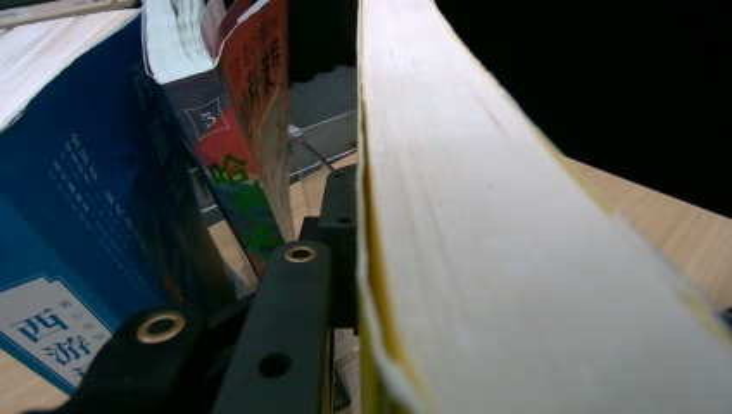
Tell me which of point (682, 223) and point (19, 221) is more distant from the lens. Point (682, 223).
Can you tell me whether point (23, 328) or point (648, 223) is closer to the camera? Point (23, 328).
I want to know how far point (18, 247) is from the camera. Roughly 9.3 cm.
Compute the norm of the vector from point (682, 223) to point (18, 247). Roughly 50.3 cm.
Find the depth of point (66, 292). Roughly 10.5 cm.
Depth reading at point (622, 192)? Roughly 42.4 cm.
